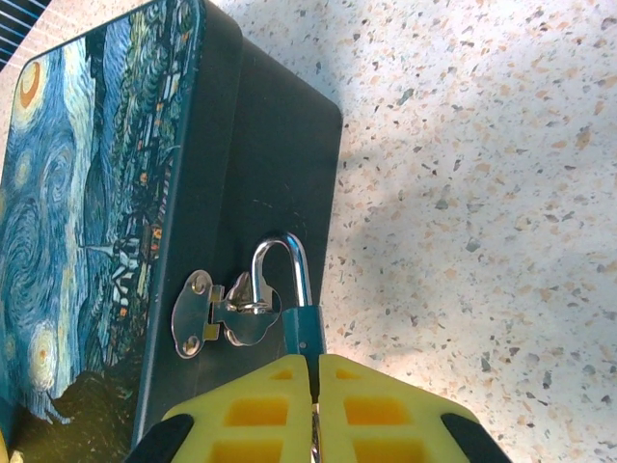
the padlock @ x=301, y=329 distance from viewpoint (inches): 3.7
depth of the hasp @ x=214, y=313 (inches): 4.0
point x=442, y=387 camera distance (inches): 4.8
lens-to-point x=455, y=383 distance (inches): 4.7
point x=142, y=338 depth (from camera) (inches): 3.7
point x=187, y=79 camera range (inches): 3.7
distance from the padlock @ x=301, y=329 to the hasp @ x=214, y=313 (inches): 1.0
